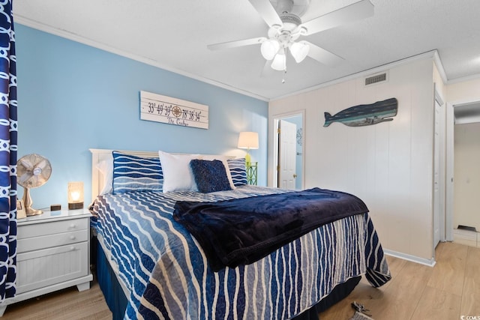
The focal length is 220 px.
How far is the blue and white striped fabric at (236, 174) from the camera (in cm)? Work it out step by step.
Edge pixels: (235, 158), (239, 186)
Real size ~ 37.6 cm
Size in pixels = sqrt((239 - 235)**2 + (186 - 158)**2) = 28 px
Distance from the camera = focal length * real size / size in pixels = 220 * 37.6 / 28 = 295.4 cm
